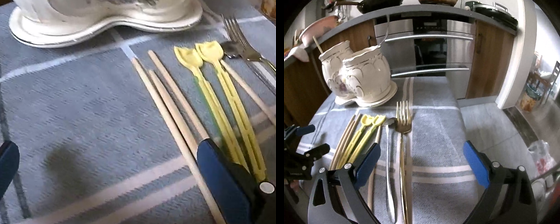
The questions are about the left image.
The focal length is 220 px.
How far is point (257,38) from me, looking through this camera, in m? It's about 0.219m away.
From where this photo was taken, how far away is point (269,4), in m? 1.180m or so.
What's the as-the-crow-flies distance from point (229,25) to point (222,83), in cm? They're about 9.8cm apart.
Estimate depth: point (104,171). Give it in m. 0.129m.
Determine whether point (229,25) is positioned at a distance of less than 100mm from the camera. No.
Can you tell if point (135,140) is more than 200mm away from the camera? No.
